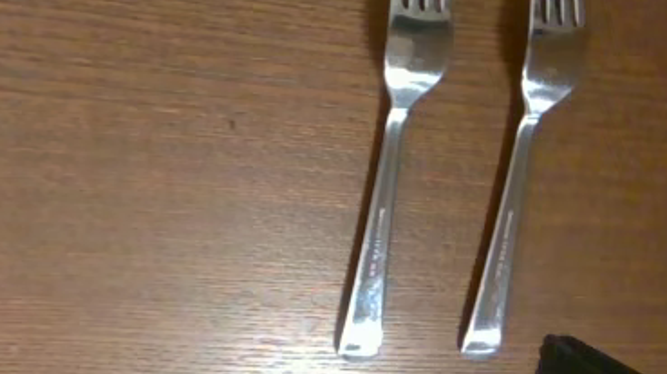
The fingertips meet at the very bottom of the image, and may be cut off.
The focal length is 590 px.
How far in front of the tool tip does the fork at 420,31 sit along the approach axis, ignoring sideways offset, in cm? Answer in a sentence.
Along where the gripper points, the separation between its tips and the fork at 420,31 is 15.2 cm.
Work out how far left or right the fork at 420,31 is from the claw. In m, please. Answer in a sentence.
The lateral shift required before the jaws line up with the fork at 420,31 is 0.065 m to the right.
